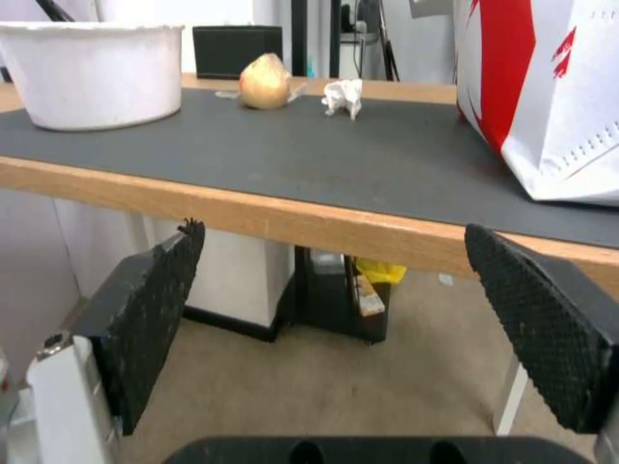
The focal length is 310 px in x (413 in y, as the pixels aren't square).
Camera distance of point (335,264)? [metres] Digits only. 1.448
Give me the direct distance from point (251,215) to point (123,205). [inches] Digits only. 5.5
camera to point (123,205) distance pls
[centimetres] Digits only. 29.8
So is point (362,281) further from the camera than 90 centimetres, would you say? Yes
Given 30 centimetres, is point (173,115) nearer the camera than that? No
